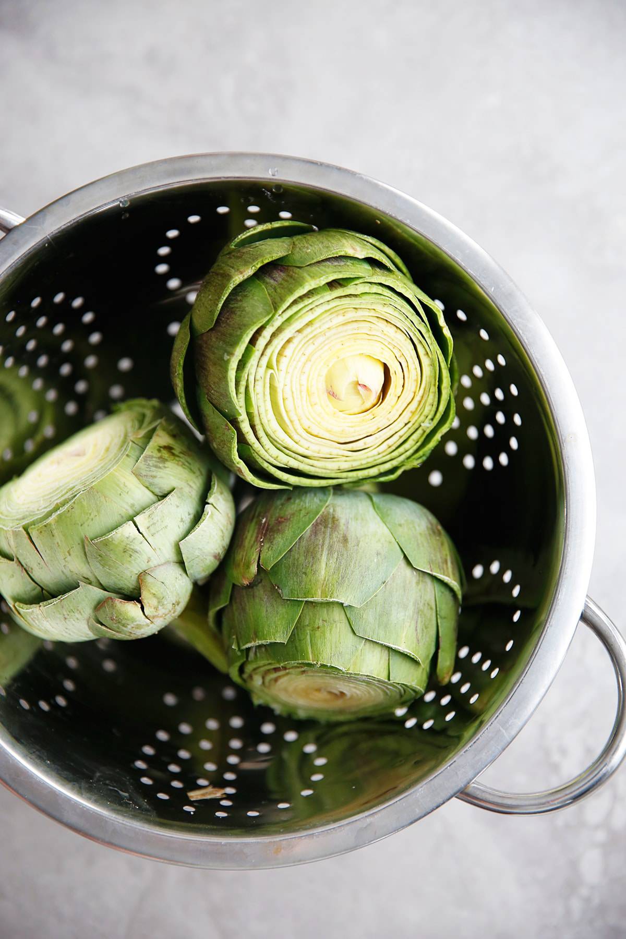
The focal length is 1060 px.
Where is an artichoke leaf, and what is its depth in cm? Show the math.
Position in the image: (332, 558)
Edges: (281, 594), (384, 525)
Size in pixels = √((384 − 281)² + (594 − 525)²) = 124 px
Real size ≈ 4.7 cm
Distance from the camera = focal length × real size ÷ size in pixels = 1060 × 4.7 ÷ 124 = 40.2 cm
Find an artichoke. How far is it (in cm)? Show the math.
Position in the image: (315, 360)
Edges: (197, 300), (448, 427)
Size in pixels = √((448 − 197)² + (427 − 300)²) = 281 px
Real size ≈ 10.6 cm
Distance from the camera = focal length × real size ÷ size in pixels = 1060 × 10.6 ÷ 281 = 40.0 cm
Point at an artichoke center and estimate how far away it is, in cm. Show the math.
Position in the image: (354, 383)
Edges: (333, 407), (378, 359)
Size in pixels = √((378 − 333)² + (407 − 359)²) = 66 px
Real size ≈ 2.5 cm
Distance from the camera = focal length × real size ÷ size in pixels = 1060 × 2.5 ÷ 66 = 40.2 cm
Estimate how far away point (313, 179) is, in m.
0.386
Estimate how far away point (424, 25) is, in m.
0.559
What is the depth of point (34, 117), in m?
0.543
